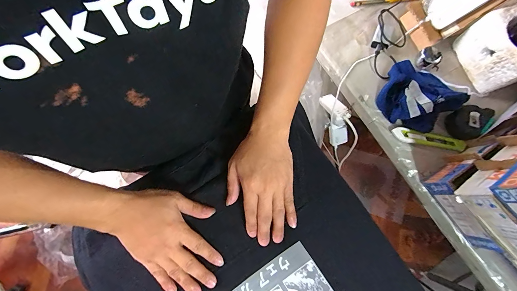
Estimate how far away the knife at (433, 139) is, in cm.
53.7
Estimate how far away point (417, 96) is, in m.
0.512
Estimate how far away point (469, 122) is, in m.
0.516
